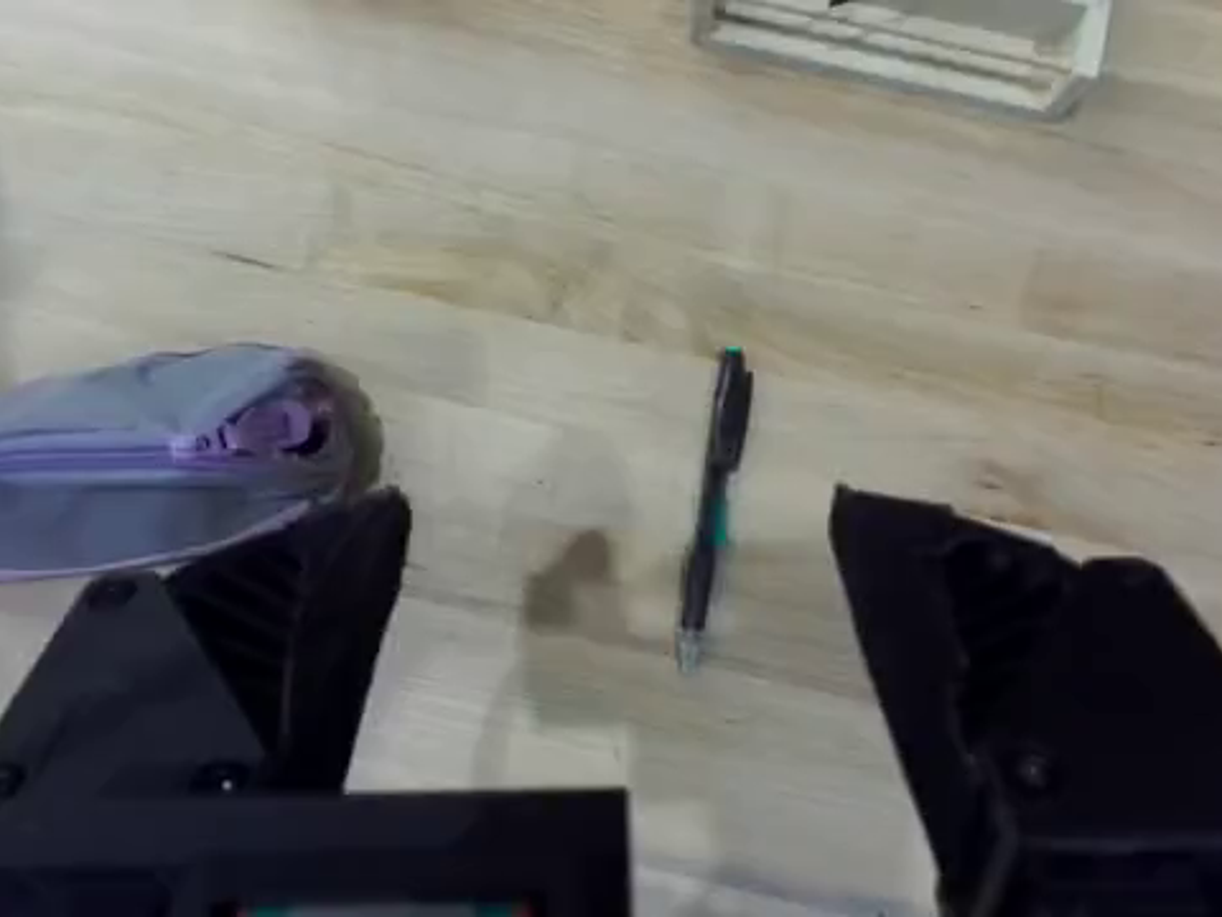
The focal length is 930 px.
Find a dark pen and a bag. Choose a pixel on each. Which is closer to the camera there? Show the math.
Dark pen: pixel (709, 510), depth ~ 41.8 cm
Bag: pixel (70, 472), depth ~ 33.5 cm
Depths: 33.5 < 41.8
Closer: bag
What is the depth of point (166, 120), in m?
0.46
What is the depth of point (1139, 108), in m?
0.45
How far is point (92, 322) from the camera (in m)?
0.44
